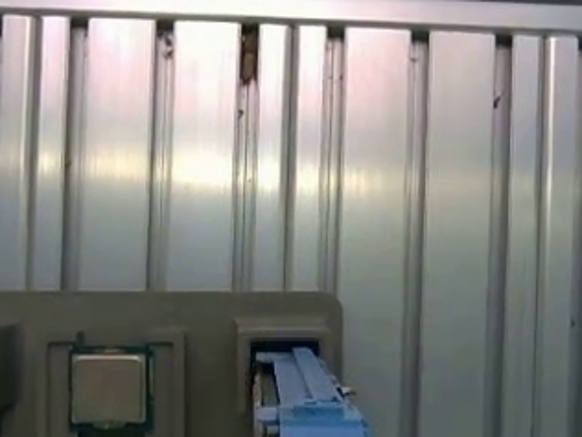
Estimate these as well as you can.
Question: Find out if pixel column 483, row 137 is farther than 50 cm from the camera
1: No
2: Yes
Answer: 1

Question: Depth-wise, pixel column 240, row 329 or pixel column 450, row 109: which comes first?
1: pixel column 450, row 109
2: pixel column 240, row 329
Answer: 2

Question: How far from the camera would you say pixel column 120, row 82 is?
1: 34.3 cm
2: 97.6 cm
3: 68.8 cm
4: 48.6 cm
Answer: 1

